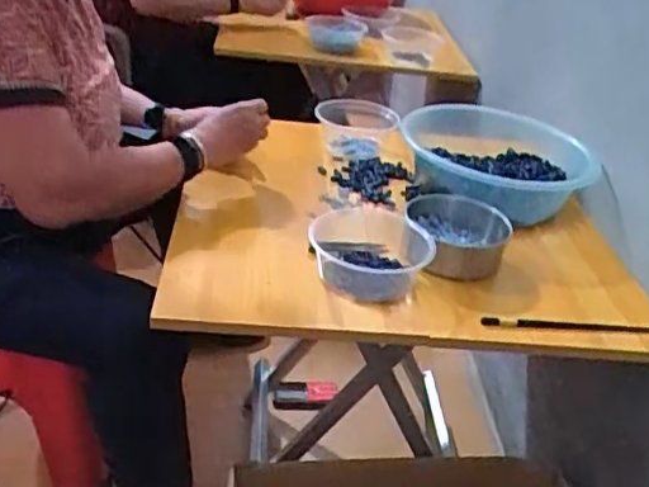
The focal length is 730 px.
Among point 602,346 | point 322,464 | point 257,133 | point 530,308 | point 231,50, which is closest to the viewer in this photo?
point 602,346

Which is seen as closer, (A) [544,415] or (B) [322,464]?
(B) [322,464]

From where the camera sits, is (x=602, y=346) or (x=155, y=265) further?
(x=155, y=265)

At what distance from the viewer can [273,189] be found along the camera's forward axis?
44.02 inches

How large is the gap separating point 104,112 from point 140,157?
21.1 centimetres

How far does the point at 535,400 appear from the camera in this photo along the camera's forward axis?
1.35 meters

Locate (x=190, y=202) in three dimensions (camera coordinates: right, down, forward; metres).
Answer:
(-0.198, -0.061, 1.081)

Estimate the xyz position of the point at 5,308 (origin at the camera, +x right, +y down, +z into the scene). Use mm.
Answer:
(-439, 90, 1000)

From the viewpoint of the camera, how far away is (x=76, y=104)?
101.5 cm

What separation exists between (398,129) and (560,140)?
26.4 centimetres

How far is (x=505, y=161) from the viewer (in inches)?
46.50

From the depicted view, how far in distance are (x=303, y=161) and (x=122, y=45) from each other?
1.16m

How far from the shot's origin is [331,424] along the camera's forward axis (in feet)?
3.88

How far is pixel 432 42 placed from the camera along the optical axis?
168.2 cm

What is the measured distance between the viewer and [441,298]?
35.37 inches

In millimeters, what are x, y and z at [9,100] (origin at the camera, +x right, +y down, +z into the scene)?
(-340, -154, 785)

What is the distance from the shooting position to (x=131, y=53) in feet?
7.00

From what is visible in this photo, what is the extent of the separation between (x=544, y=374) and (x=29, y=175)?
927 millimetres

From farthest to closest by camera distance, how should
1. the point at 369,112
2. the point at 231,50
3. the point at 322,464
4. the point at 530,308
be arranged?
the point at 231,50, the point at 369,112, the point at 322,464, the point at 530,308

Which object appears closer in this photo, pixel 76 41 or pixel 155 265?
pixel 76 41

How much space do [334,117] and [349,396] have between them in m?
0.50

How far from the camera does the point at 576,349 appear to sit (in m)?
0.82

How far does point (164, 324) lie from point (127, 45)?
1499 millimetres
